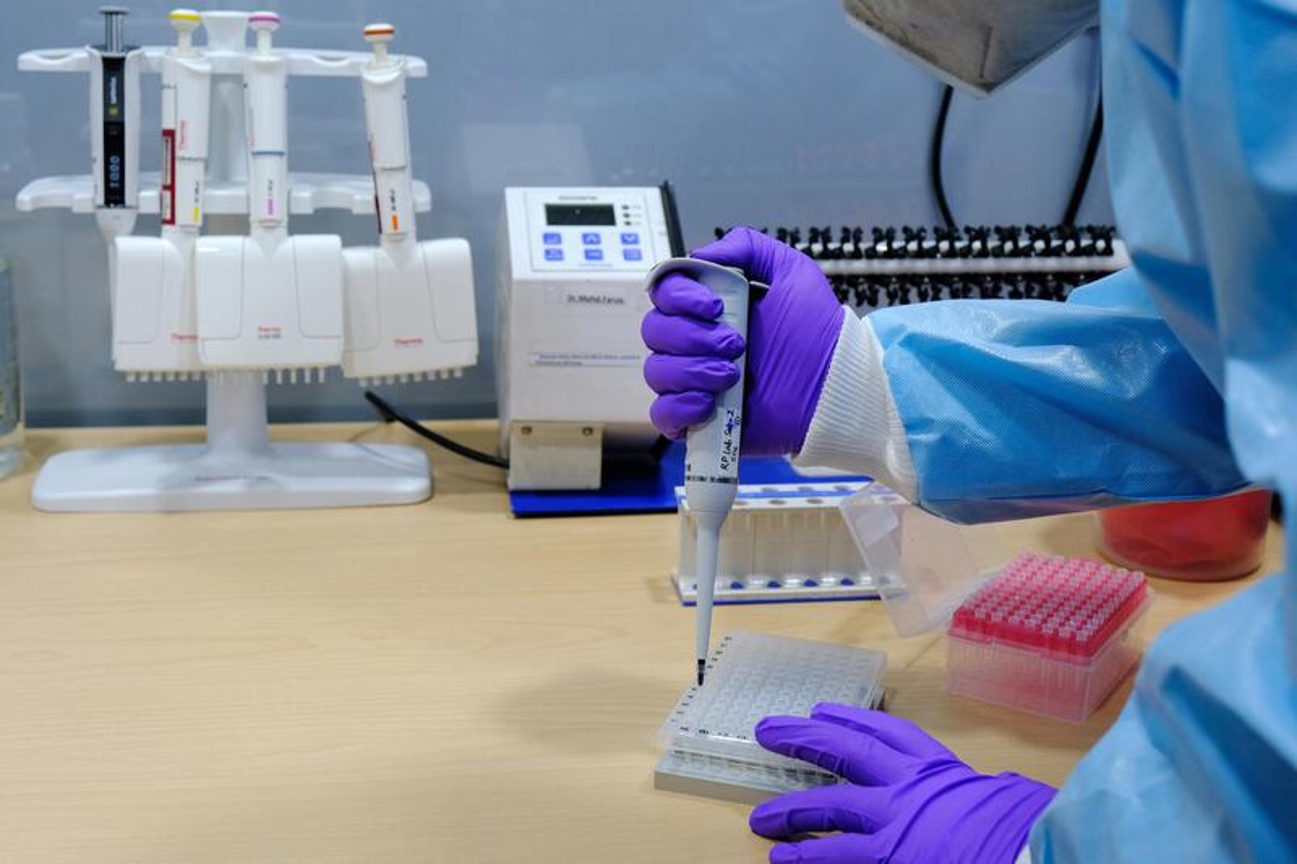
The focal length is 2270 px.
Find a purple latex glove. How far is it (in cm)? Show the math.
Pixel: (892, 796)
Endpoints: (762, 744), (1035, 819)
Apparent size = sqrt((1035 - 762)**2 + (819 - 744)**2) = 283 px
Physical size ~ 15.1 cm
Distance from the camera = focal length * physical size / apparent size = 2270 * 15.1 / 283 = 121.1 cm
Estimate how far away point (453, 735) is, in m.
1.302
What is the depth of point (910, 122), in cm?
187.5
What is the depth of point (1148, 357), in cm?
127.9
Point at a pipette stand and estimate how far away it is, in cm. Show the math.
Pixel: (227, 393)
Endpoints: (222, 13), (232, 509)
Apparent size = sqrt((232 - 222)**2 + (509 - 13)**2) = 496 px
Physical size ~ 36.1 cm
Distance from the camera = focal length * physical size / apparent size = 2270 * 36.1 / 496 = 165.2 cm
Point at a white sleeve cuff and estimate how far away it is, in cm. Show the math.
Pixel: (860, 415)
Endpoints: (847, 310), (869, 475)
Apparent size = sqrt((869 - 847)**2 + (475 - 310)**2) = 166 px
Physical size ~ 9.7 cm
Distance from the camera = focal length * physical size / apparent size = 2270 * 9.7 / 166 = 132.6 cm
